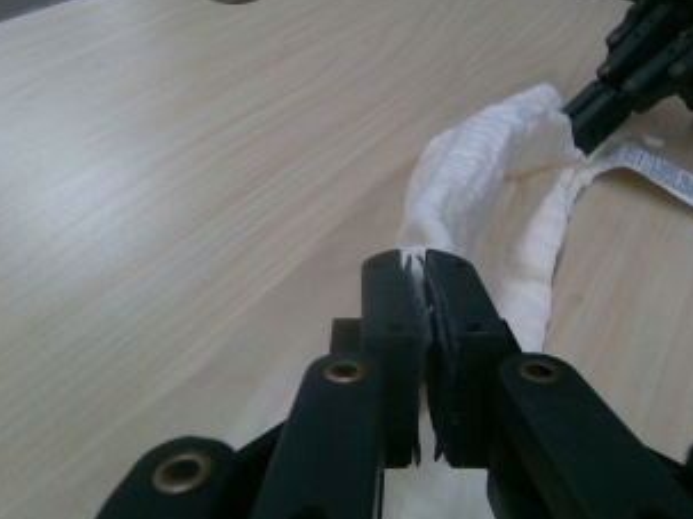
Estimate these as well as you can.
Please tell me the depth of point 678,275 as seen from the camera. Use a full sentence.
The depth at point 678,275 is 23.7 cm.
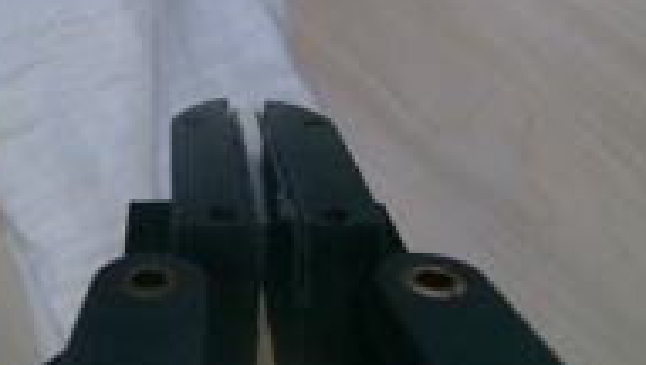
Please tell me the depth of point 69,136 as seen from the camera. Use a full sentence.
The depth at point 69,136 is 19.6 cm.
